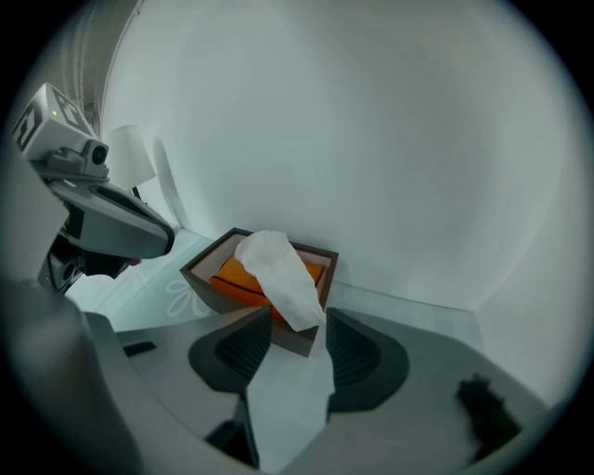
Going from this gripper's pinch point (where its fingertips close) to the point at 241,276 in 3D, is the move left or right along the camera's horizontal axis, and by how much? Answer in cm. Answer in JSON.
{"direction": "left", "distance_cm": 6.4}

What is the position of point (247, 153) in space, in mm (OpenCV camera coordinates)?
(-81, -132, 198)

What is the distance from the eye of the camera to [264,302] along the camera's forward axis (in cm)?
13.8

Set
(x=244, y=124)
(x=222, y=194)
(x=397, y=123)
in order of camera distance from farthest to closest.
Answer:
(x=222, y=194) > (x=244, y=124) > (x=397, y=123)

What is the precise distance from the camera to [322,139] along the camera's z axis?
0.498 ft

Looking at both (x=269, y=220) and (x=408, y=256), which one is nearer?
(x=408, y=256)

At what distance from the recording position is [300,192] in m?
0.200

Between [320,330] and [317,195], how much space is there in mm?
199

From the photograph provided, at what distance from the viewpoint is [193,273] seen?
0.170 m

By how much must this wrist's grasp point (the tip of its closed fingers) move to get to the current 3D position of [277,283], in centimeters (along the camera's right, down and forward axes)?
(-1.3, -0.6, 2.9)

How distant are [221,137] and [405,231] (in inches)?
12.93

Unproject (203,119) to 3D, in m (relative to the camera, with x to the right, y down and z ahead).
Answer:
(-0.179, -0.223, 0.190)

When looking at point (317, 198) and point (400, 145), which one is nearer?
point (400, 145)

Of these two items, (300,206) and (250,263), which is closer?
(250,263)

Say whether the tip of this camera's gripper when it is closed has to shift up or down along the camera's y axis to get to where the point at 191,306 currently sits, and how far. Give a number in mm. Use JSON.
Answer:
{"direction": "down", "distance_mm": 76}

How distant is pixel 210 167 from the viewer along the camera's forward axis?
24.1cm

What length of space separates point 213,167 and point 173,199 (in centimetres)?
28.9

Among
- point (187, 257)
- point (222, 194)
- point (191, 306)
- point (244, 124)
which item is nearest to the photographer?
point (244, 124)

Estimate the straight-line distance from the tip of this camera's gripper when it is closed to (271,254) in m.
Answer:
0.075

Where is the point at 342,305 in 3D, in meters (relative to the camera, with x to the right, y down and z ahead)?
(0.075, 0.118, 0.219)

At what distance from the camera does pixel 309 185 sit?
18.9 centimetres

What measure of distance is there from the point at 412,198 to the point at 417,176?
0.028m

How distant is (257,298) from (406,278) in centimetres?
23.2

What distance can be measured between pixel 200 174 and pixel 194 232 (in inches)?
8.81

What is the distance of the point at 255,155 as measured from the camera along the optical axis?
195 millimetres

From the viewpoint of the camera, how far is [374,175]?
0.150m

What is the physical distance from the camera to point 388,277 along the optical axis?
0.209 meters
